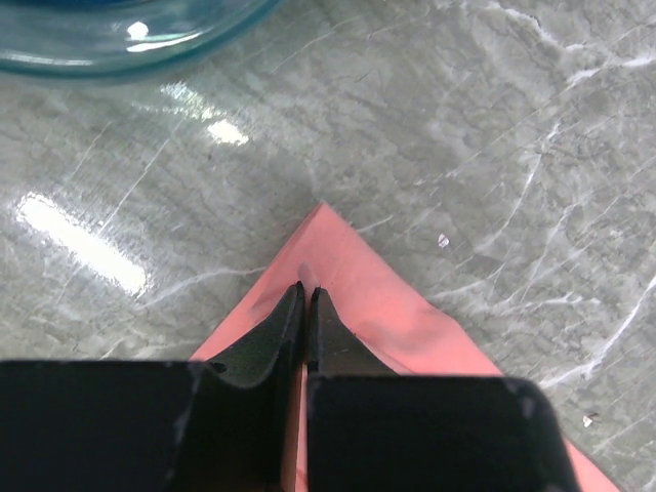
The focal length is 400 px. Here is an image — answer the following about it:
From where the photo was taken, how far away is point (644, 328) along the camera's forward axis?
0.268 m

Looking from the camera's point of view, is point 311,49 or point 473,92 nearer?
point 311,49

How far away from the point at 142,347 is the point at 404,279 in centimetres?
13.7

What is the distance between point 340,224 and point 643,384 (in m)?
0.252

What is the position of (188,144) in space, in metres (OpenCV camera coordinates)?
(-0.062, -0.047, 0.180)

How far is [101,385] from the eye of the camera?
0.107ft

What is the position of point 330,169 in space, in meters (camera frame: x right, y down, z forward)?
(0.002, -0.039, 0.198)

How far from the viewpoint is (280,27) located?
0.180 metres

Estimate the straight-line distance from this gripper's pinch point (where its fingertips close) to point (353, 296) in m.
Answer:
0.055

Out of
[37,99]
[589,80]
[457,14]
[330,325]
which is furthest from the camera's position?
[589,80]

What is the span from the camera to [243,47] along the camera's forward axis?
0.584ft

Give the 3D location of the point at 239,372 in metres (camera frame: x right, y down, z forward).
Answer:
(-0.016, 0.022, 0.072)

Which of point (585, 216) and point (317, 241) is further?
point (585, 216)

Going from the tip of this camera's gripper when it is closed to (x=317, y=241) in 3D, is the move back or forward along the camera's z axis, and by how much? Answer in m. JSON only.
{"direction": "forward", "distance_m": 0.048}

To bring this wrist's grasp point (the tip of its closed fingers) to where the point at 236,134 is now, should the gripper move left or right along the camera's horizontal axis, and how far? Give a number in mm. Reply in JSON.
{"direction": "left", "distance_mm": 36}

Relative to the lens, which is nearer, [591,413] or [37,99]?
[37,99]

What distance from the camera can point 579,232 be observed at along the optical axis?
0.240 metres

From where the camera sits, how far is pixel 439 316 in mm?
221

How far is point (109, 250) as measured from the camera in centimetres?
18.1

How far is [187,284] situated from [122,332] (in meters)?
0.038

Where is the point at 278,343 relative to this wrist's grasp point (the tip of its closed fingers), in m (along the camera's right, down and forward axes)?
(-0.005, 0.004, -0.059)

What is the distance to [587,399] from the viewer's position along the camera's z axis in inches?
10.57

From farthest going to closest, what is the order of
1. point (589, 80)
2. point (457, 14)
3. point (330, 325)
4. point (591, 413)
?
point (591, 413)
point (589, 80)
point (457, 14)
point (330, 325)

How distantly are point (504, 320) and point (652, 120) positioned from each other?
149 millimetres

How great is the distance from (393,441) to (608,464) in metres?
0.352

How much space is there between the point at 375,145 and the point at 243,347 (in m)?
0.142

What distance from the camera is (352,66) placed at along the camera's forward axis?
0.191m
